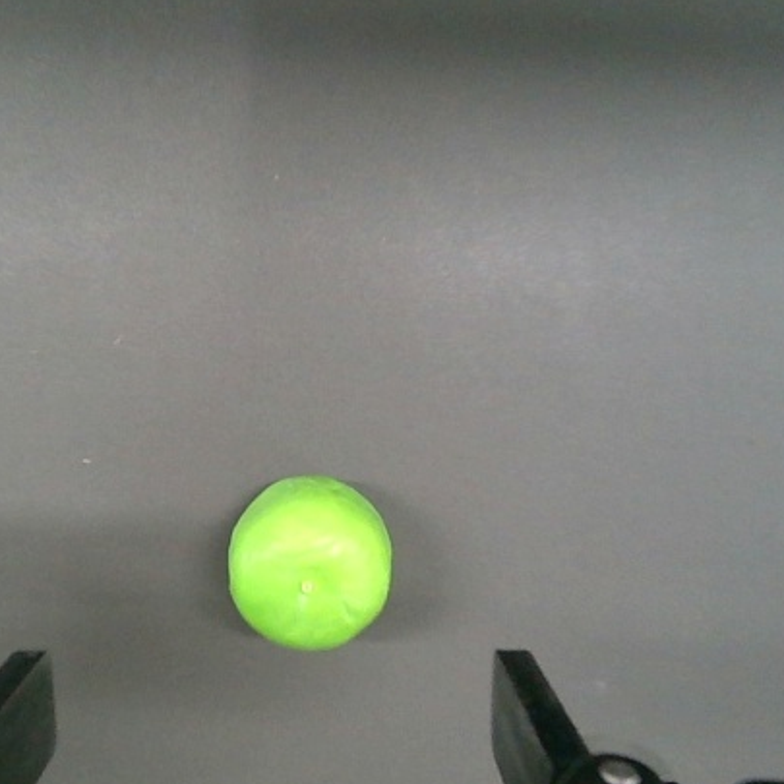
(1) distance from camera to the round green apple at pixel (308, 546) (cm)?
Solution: 32.0 cm from the camera.
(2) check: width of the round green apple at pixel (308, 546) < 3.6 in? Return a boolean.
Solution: True
